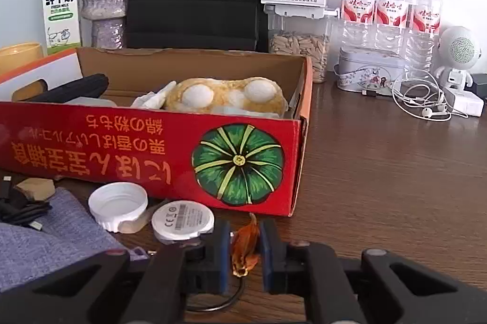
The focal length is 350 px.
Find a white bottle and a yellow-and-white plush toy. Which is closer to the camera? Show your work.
White bottle: pixel (391, 10), depth ≈ 54.7 cm
Yellow-and-white plush toy: pixel (200, 95), depth ≈ 27.4 cm
Compare the depths: 27.4 < 54.7
Closer: yellow-and-white plush toy
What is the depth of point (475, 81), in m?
0.545
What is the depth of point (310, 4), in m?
0.485
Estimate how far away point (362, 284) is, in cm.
8.4
